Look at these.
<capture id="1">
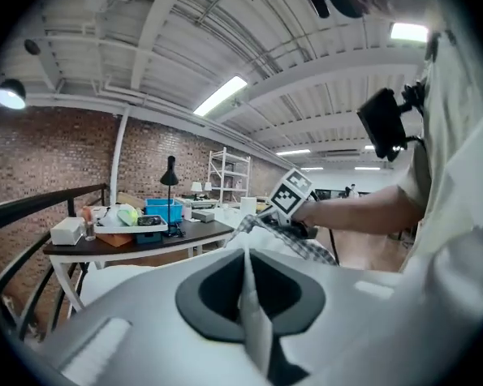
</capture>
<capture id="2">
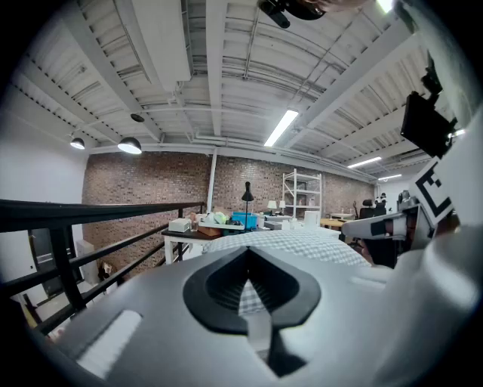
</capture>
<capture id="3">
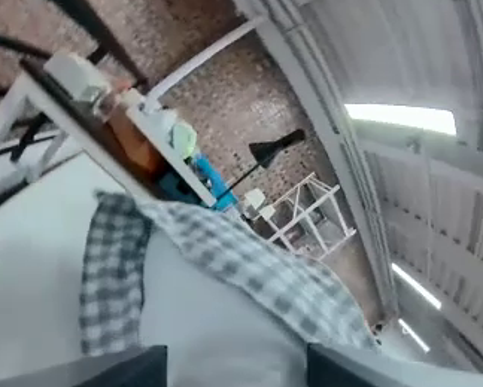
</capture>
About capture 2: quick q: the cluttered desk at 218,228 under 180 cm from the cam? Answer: yes
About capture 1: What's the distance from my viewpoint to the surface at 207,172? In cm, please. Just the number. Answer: 324
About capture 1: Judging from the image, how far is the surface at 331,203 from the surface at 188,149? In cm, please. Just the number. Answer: 318
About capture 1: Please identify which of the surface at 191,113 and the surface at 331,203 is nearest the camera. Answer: surface at 331,203
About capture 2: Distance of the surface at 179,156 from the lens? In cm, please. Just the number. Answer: 309
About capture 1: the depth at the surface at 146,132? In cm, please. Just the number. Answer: 207
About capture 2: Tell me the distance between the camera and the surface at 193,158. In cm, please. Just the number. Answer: 314
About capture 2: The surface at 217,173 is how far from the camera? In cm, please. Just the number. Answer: 320
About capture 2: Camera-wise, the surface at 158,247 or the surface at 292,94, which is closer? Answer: surface at 158,247
